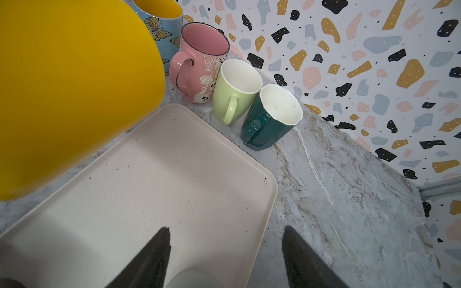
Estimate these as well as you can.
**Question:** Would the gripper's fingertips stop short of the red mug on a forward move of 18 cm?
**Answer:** yes

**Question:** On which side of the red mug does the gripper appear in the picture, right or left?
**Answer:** right

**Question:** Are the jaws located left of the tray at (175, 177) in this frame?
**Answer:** no

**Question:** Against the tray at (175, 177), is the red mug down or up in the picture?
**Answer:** up

